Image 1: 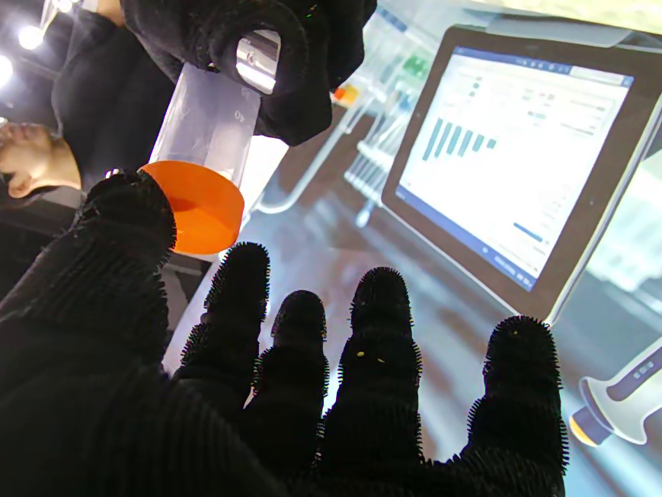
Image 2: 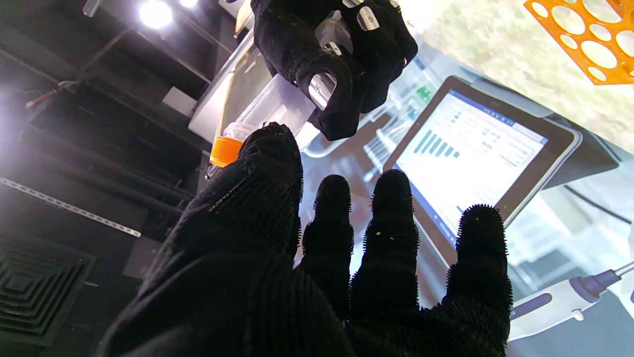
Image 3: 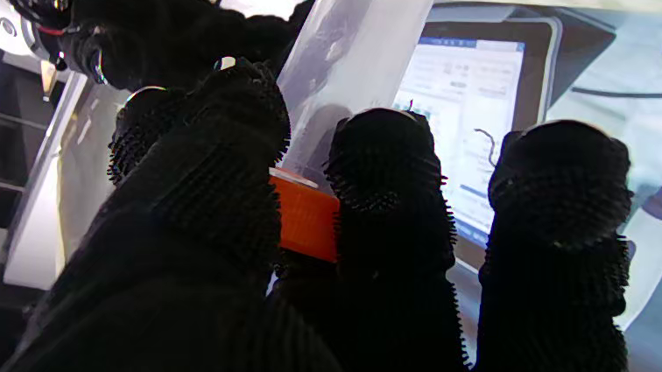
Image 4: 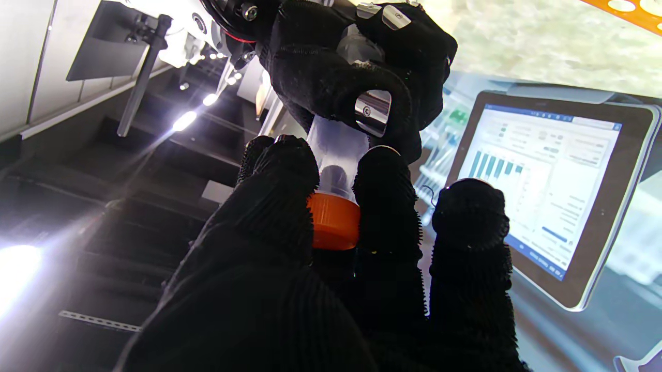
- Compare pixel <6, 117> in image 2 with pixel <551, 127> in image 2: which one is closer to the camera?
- Pixel <551, 127> in image 2
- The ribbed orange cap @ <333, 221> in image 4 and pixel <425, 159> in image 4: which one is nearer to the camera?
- The ribbed orange cap @ <333, 221> in image 4
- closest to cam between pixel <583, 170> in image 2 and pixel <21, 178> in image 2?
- Pixel <583, 170> in image 2
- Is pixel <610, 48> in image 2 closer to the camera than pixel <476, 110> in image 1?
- Yes
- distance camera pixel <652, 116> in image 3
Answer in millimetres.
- 588 millimetres
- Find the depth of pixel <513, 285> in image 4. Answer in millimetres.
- 564 millimetres
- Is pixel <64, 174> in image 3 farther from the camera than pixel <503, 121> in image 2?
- Yes
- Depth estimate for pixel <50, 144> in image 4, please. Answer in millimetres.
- 3200 millimetres
